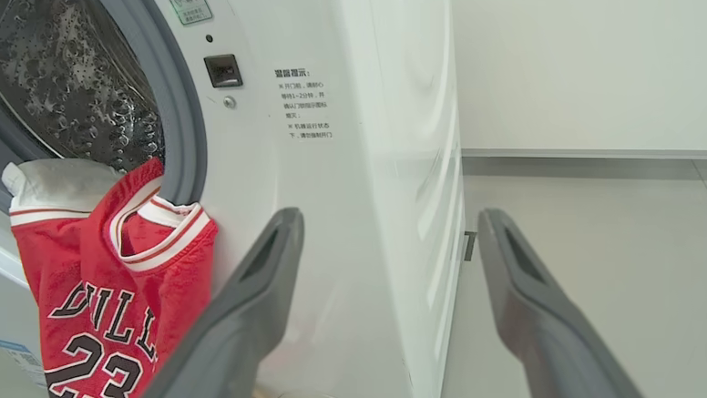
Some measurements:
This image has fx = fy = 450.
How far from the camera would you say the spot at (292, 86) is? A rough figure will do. 24 cm
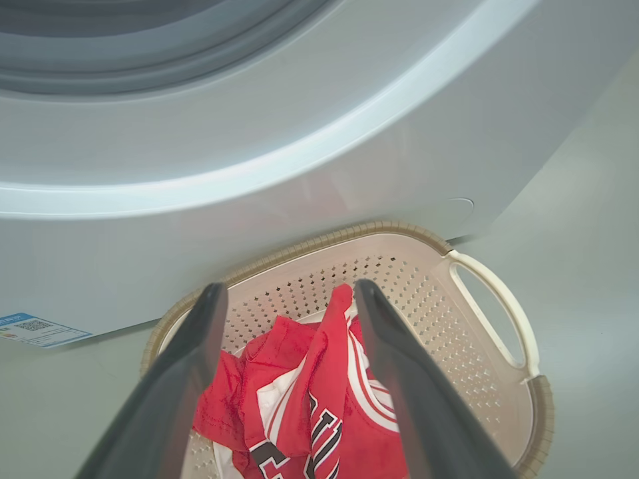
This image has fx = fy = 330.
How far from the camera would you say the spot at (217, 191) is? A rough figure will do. 19 cm
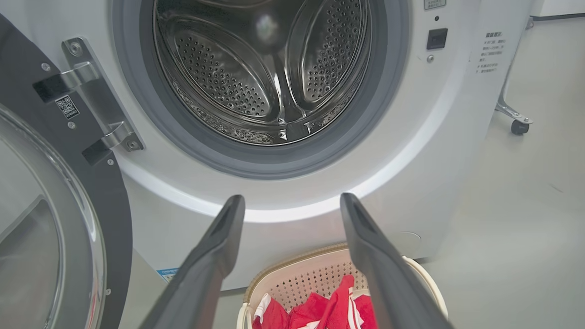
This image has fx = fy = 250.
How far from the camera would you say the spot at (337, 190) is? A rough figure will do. 33 cm
